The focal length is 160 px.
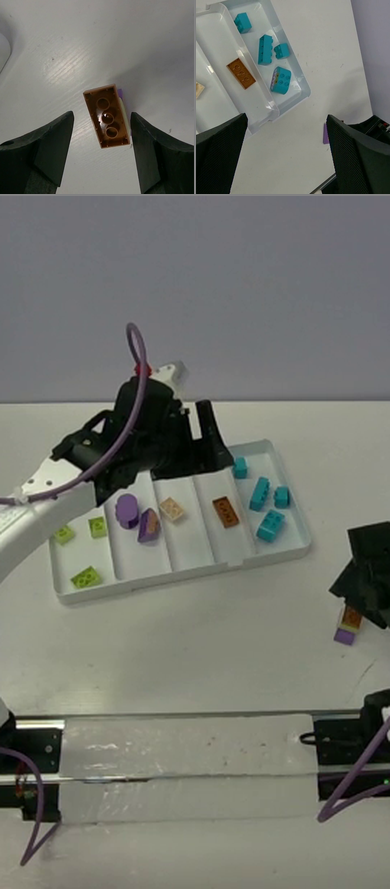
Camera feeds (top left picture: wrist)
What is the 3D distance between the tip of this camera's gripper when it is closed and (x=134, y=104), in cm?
6.3

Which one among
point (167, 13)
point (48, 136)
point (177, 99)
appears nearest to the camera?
point (48, 136)

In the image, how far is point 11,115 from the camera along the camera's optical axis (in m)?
0.24

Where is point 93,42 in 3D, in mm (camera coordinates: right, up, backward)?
(-4, 63, -183)

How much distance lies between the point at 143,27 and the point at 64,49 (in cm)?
9.3

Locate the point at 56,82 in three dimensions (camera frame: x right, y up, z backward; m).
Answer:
(-0.052, 0.018, -0.208)

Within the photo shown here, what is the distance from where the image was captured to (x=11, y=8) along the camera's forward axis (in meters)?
0.19

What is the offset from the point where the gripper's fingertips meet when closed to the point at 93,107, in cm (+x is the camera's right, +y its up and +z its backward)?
(-0.8, 0.7, -0.7)

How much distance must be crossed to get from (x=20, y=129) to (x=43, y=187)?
0.18m

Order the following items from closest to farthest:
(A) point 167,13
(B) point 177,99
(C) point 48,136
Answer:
(C) point 48,136 → (A) point 167,13 → (B) point 177,99

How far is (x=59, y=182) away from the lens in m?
0.11

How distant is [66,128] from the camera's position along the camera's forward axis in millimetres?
127

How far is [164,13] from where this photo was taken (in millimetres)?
159

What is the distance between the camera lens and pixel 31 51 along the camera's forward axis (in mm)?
201

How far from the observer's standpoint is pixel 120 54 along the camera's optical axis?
7.11 inches

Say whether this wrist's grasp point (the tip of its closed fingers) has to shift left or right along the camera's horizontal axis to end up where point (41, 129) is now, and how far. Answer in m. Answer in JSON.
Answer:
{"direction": "left", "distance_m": 0.039}

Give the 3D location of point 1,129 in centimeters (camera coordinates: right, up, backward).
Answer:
(-14.6, -5.1, -25.1)

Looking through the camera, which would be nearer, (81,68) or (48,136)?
(48,136)

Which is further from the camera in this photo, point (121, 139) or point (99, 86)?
point (99, 86)

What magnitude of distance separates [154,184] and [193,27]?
16.0 cm

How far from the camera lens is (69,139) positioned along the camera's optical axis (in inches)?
5.39

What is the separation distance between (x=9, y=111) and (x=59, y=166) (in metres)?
0.16

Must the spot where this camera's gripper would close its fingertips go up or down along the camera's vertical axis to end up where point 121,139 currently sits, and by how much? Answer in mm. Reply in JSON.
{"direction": "down", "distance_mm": 26}

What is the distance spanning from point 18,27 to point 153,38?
15.9cm

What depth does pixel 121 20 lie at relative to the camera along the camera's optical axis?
169mm

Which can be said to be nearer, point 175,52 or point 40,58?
point 175,52

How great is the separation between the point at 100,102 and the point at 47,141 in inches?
2.84
